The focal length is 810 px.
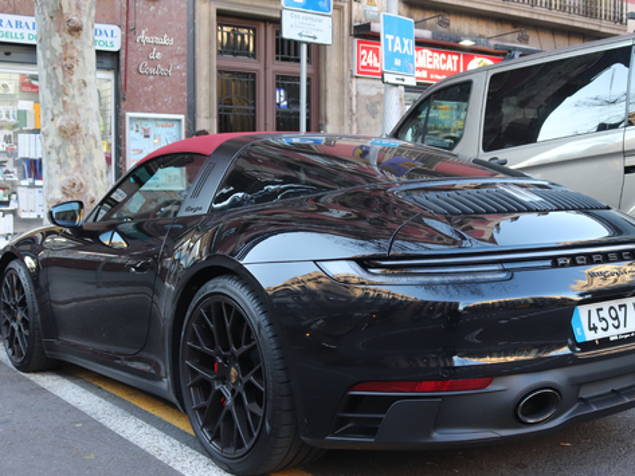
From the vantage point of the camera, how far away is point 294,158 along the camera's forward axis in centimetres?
346

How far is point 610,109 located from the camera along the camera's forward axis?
5288 millimetres

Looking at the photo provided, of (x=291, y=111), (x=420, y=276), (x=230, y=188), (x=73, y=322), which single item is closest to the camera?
(x=420, y=276)

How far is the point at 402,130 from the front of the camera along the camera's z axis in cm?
692

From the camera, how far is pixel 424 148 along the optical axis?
3927 mm

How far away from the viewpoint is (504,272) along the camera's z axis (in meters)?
2.58

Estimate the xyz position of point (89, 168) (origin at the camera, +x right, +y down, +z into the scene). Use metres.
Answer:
(-2.06, -0.63, 7.41)

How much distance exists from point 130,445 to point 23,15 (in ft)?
32.5

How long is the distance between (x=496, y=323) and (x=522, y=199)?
0.70m

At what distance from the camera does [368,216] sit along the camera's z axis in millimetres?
2782

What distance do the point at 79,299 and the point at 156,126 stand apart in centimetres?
932

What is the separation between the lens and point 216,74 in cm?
1393

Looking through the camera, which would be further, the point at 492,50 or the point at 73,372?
the point at 492,50

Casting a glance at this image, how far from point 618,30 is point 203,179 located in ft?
59.7

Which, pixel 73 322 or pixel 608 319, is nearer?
pixel 608 319

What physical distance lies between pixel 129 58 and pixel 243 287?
34.9 feet

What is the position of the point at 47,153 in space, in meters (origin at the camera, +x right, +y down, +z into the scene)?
(-2.42, -0.76, 7.37)

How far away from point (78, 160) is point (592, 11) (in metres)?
15.5

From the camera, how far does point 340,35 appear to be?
15245mm

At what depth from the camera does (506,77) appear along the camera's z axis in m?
6.19

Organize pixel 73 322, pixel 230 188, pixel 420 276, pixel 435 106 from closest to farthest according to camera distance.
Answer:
pixel 420 276, pixel 230 188, pixel 73 322, pixel 435 106

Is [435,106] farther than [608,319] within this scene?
Yes

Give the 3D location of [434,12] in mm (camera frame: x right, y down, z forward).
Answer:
(2398, -4627, 16567)
